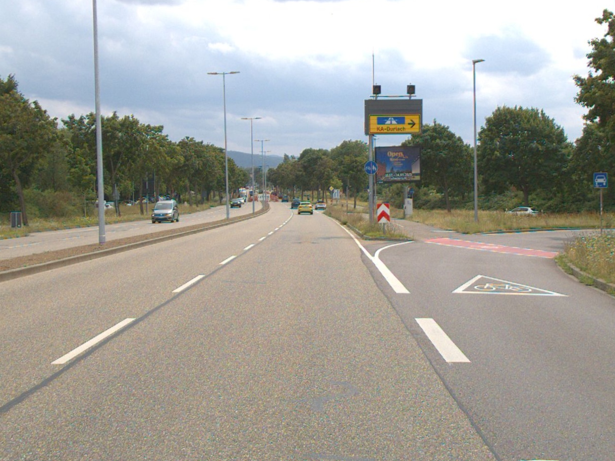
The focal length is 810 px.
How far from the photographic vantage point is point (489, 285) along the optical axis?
49.7ft

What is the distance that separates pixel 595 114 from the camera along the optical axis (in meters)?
41.3

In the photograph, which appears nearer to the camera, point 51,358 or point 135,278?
point 51,358

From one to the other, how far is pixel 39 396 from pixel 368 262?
14714 mm

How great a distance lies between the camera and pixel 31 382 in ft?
22.7

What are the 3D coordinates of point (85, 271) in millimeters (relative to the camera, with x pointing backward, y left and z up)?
(-17481, 4738, -831)

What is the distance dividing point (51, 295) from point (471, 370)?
26.2 ft

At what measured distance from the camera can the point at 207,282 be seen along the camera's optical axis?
49.7ft

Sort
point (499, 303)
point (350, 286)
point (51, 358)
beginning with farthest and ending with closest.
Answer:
point (350, 286), point (499, 303), point (51, 358)

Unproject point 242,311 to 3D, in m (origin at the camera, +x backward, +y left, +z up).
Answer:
(-11.30, 0.89, -1.06)

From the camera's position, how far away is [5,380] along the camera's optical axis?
6.98 m

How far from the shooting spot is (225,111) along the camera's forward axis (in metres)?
59.0

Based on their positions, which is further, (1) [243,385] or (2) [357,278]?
(2) [357,278]

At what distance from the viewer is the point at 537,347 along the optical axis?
868cm

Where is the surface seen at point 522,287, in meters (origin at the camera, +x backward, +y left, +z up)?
(-15.01, -3.96, -1.00)

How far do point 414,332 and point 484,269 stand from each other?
10.0m

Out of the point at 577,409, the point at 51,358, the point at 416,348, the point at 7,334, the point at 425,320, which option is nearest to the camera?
the point at 577,409

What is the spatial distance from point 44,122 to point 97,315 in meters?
48.0

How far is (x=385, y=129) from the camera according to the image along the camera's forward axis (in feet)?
120

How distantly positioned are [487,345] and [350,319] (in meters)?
2.28

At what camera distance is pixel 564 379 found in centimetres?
716

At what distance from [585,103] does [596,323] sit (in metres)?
34.6
